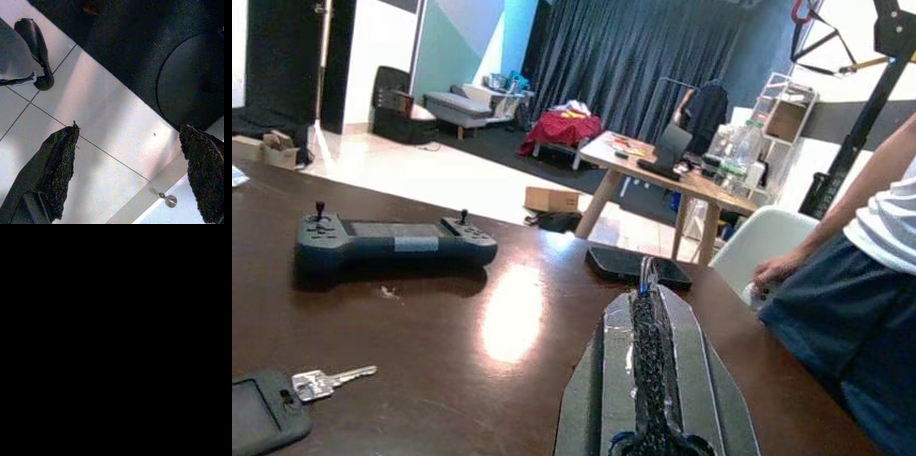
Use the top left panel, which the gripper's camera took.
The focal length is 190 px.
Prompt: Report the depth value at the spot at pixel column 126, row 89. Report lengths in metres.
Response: approx. 0.666 metres

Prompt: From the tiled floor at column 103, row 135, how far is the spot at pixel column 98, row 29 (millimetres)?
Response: approx. 368 millimetres

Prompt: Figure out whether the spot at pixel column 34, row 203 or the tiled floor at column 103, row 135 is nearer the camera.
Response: the spot at pixel column 34, row 203

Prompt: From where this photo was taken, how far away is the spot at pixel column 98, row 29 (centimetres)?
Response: approx. 58.1 centimetres

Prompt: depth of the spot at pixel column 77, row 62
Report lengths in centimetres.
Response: approx. 61.0 centimetres

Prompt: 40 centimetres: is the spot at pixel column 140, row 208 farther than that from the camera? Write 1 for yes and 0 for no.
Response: 1

